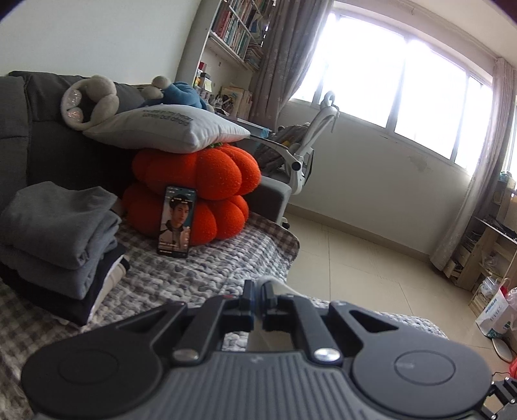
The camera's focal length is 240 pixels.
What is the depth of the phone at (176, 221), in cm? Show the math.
True size: about 7.2 cm
Edge pixels: (160, 219), (191, 224)
Size in the image = sqrt((191 - 160)^2 + (224 - 219)^2) = 31 px
Distance = focal length * true size / size in the image = 240 * 7.2 / 31 = 55.7 cm
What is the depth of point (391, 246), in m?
2.173
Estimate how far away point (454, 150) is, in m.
1.732
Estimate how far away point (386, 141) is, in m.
1.927
